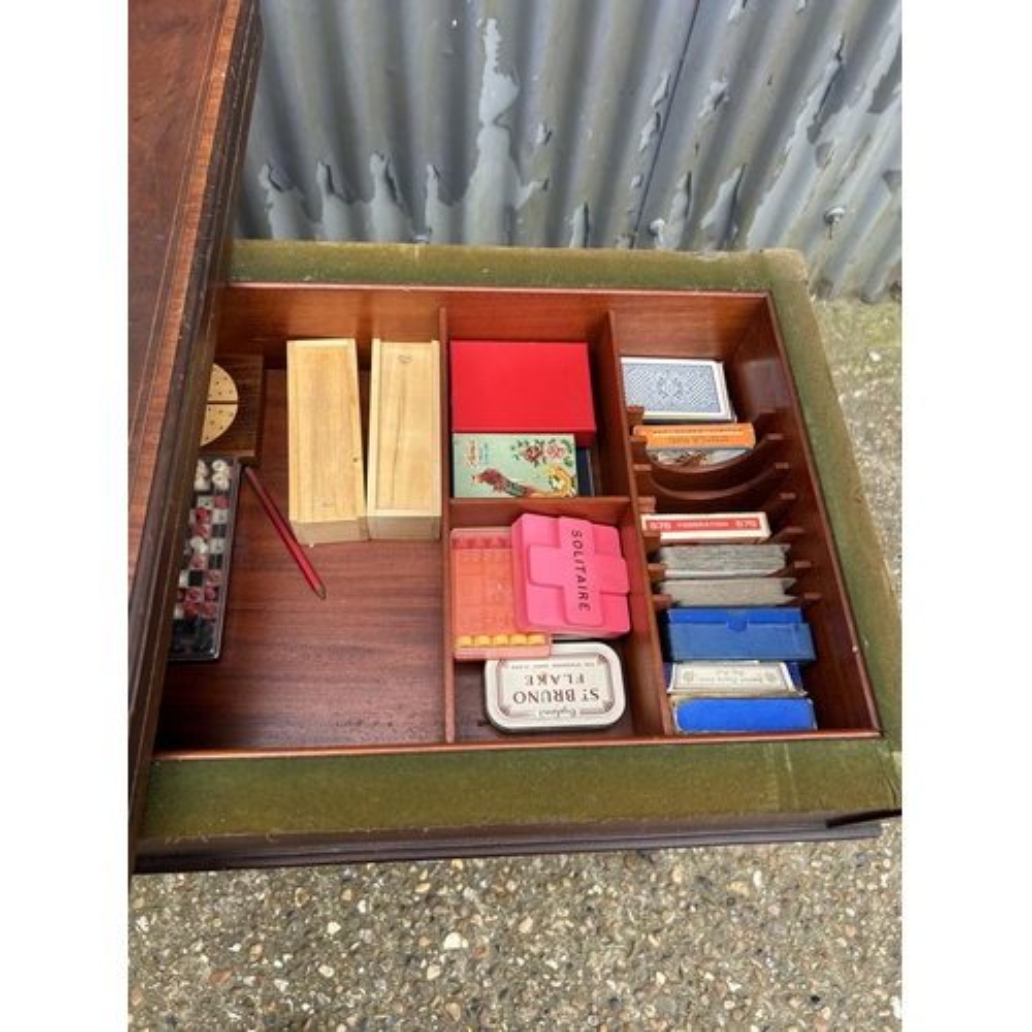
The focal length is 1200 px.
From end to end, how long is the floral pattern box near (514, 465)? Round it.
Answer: That's around 9 centimetres.
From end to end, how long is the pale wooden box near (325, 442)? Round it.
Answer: That's around 14 centimetres.
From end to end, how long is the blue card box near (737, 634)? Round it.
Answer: That's around 10 centimetres.
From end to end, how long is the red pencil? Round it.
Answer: That's around 11 centimetres.
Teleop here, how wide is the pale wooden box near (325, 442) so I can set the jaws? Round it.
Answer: Approximately 5 centimetres.
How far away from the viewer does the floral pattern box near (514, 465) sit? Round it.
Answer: Approximately 88 centimetres.
